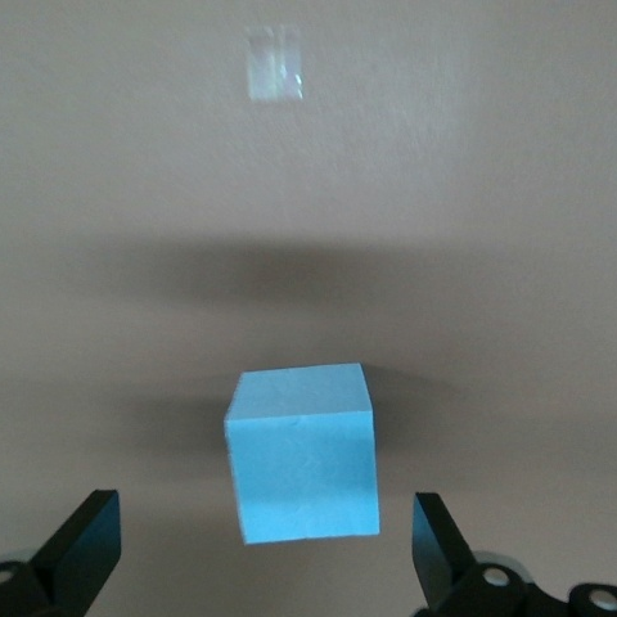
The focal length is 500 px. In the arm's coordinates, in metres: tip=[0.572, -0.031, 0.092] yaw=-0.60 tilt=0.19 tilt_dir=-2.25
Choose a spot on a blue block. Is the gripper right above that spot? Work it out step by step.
Blue block: at (297, 423)
Going straight down, the gripper lands at: (273, 453)
Gap right in the picture ~ 0.010 m
Gap up in the picture ~ 0.013 m
Picture right, in the arm's axes = (cos(yaw), sin(yaw)) = (cos(-0.60), sin(-0.60)) = (0.825, -0.565)
Picture up, in the arm's axes = (-sin(yaw), cos(yaw)) = (0.565, 0.825)
Move = gap right * picture right + gap up * picture up = 0.010 * (0.825, -0.565) + 0.013 * (0.565, 0.825) = (0.016, 0.005) m
Target = tip + move = (0.572, -0.031) + (0.016, 0.005) = (0.588, -0.026) m
Length of the move = sqrt(0.016**2 + 0.005**2) = 0.017 m
Lined up (within 0.02 m)? 0.017 < 0.02, so yes
